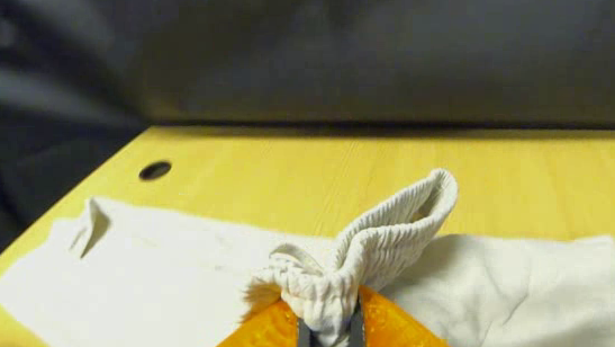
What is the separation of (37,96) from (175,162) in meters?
0.358

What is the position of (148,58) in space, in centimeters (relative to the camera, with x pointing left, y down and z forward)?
(22.6, -17.8, 45.0)

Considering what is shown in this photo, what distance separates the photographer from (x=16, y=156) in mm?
571

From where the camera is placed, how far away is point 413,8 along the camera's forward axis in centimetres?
32.7

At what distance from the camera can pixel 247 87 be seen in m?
0.452

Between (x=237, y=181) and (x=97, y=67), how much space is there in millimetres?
327

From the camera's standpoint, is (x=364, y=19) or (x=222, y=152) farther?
(x=222, y=152)

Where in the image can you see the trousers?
(143, 291)

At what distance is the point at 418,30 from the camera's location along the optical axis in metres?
0.343

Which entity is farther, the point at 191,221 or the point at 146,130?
the point at 146,130

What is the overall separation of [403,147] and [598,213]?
0.831 feet

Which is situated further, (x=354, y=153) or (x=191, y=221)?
(x=354, y=153)

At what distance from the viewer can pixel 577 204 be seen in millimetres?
291

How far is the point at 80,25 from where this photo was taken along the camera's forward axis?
42.9 cm

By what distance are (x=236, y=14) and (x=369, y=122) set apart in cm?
22.8

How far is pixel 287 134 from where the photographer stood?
0.504 metres

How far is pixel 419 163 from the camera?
0.404 m

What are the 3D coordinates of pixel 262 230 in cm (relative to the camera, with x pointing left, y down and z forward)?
(4.1, 5.9, 32.5)

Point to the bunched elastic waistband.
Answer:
[379, 238]
